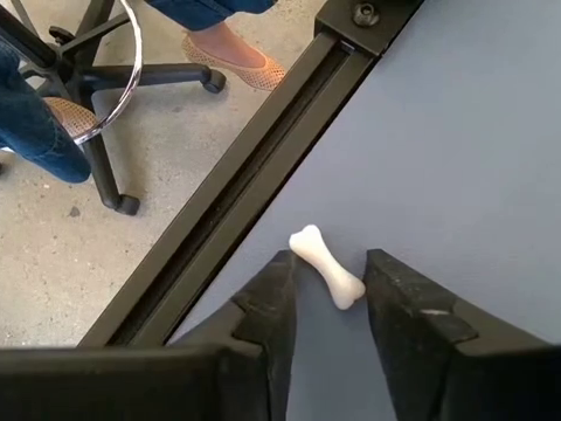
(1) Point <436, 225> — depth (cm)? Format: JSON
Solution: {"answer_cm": 11}
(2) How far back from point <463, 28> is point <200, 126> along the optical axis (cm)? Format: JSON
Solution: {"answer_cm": 84}
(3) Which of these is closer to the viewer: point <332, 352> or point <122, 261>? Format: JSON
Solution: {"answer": "point <332, 352>"}
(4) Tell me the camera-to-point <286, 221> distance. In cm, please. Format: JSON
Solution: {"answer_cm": 11}
